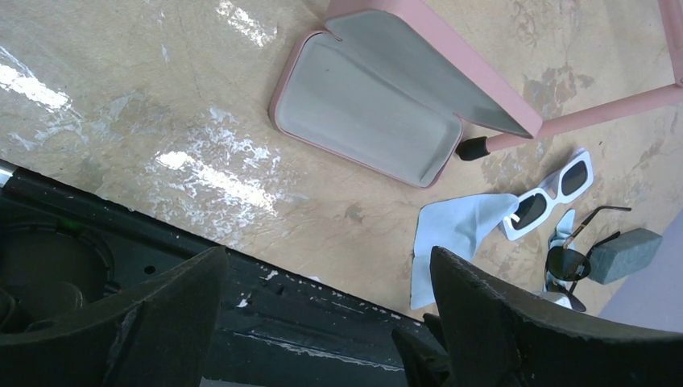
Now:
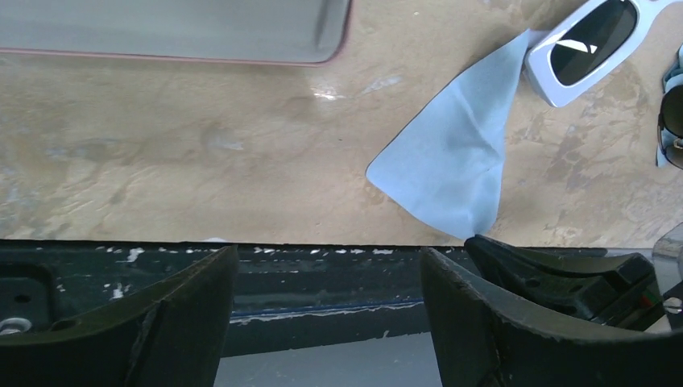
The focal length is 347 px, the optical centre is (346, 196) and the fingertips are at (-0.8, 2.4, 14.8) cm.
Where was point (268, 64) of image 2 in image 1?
[398, 180]
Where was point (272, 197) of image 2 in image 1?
[358, 257]
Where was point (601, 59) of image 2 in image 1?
[527, 222]
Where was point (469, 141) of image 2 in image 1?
[468, 232]
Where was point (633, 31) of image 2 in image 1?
[543, 212]
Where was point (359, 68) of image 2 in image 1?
[429, 194]
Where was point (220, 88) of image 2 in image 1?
[369, 186]
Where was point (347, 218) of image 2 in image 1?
[386, 284]
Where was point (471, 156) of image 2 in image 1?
[463, 241]
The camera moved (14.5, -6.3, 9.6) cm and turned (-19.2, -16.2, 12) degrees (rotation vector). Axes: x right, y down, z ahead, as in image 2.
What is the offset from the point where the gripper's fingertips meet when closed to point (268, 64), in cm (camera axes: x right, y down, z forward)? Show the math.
Same point in image 1: (398, 180)
Lens distortion: small
With the camera's turn undone = (398, 180) rotated by (19.2, 16.2, -12) degrees = (496, 25)
Disparity in x = 496 − 268 = 228 px
Pixels from centre = 496 − 346 = 150 px
Depth = (focal length × move right − pixels from centre × move ahead) ÷ disparity = (347 × 14.5 − 150 × 9.6) ÷ 228 = (5031.5 − 1440) ÷ 228 = 3591.5 ÷ 228 = 15.8 cm
Right of the camera = (x − centre x) × depth ÷ focal length = (268 − 346) × 15.8 ÷ 347 = -3.6 cm
Down from the camera = (y − centre y) × depth ÷ focal length = (64 − 196) × 15.8 ÷ 347 = -6.0 cm
Offset = (right, down, depth) − fingertips = (-3.6, -6.0, 15.8) − (-0.8, 2.4, 14.8) = (-2.8, -8.4, 1.0) cm
Between the fingers? no
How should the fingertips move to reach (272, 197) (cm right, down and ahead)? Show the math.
Same point in image 1: (358, 257)
Lens distortion: small
With the camera's turn undone = (358, 257) rotated by (19.2, 16.2, -12) degrees = (461, 125)
Disparity in x = 461 − 272 = 189 px
Pixels from centre = 461 − 346 = 115 px
Depth = (focal length × move right − pixels from centre × move ahead) ÷ disparity = (347 × 14.5 − 115 × 9.6) ÷ 189 = (5031.5 − 1104) ÷ 189 = 3927.5 ÷ 189 = 20.8 cm
Right of the camera = (x − centre x) × depth ÷ focal length = (272 − 346) × 20.8 ÷ 347 = -4.4 cm
Down from the camera = (y − centre y) × depth ÷ focal length = (197 − 196) × 20.8 ÷ 347 = 0.1 cm
Offset = (right, down, depth) − fingertips = (-4.4, 0.1, 20.8) − (-0.8, 2.4, 14.8) = (-3.6, -2.3, 6.0) cm
Between the fingers? no
